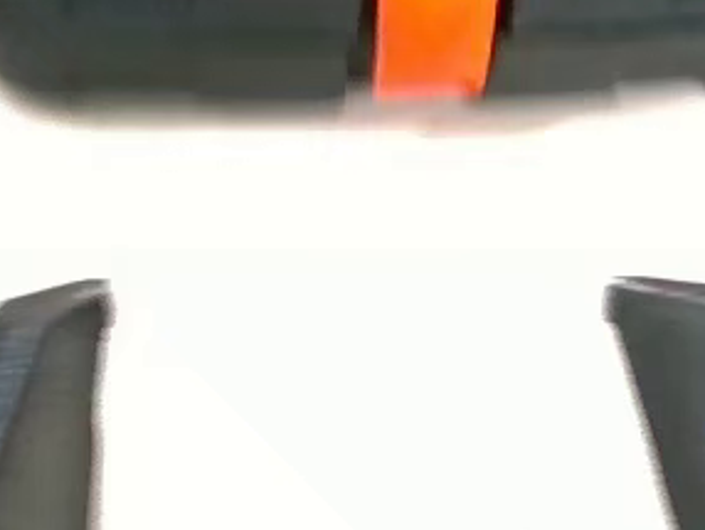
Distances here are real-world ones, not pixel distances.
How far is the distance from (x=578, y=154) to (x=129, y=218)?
0.363 ft

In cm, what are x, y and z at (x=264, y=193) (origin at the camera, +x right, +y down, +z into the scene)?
(-2.1, -1.7, 23.0)

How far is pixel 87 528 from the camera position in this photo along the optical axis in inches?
3.25

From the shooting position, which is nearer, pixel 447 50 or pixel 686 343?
pixel 686 343

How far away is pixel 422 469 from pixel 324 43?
0.106 metres

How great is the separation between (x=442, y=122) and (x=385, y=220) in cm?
3.9

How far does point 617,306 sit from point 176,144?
155mm

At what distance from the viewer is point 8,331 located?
0.078 m

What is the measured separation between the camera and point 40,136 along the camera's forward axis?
23.5cm

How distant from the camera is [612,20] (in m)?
0.241

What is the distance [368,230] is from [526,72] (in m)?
0.060

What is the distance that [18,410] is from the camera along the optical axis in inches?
2.71

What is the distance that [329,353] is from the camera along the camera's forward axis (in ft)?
0.647

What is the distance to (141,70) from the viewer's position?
236 millimetres

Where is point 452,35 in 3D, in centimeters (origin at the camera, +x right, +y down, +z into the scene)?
(2.3, -5.3, 23.2)

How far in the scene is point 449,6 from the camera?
8.93 inches

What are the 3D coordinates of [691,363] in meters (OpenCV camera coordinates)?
(0.030, 0.009, 0.088)

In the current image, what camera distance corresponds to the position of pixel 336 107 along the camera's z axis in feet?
0.814

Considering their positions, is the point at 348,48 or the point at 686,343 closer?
the point at 686,343

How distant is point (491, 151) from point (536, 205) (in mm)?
20
